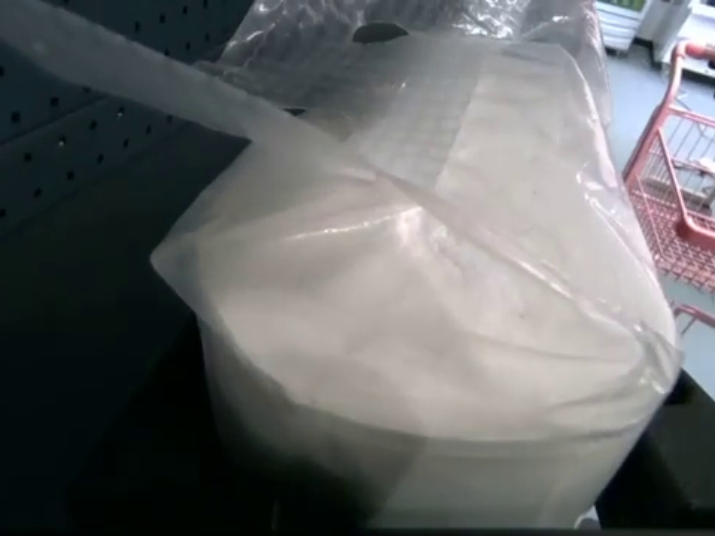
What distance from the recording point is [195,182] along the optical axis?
1.182 ft

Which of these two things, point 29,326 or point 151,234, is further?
point 151,234

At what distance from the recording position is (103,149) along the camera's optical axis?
0.34 m

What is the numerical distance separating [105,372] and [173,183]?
157mm

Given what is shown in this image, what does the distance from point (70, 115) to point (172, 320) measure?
154mm

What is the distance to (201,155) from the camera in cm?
38.6

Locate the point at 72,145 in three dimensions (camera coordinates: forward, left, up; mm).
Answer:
(323, 187, 80)

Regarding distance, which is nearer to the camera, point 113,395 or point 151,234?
point 113,395

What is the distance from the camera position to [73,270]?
11.39 inches

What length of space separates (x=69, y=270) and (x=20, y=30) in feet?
0.43

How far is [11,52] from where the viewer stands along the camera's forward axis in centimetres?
27.0

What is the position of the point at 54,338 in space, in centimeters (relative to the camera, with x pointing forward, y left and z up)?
(25.7, 15.9, -3.7)

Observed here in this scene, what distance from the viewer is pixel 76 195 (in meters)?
0.33

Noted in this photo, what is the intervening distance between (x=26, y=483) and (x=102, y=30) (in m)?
0.26

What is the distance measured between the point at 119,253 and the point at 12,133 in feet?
0.29

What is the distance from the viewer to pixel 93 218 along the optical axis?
321 mm

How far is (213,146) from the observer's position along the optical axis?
1.302ft

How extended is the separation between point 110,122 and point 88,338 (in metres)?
0.16

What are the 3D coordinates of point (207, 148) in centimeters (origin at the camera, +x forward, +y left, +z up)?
(39.4, 12.0, 9.6)

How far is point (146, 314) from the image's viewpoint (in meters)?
0.28
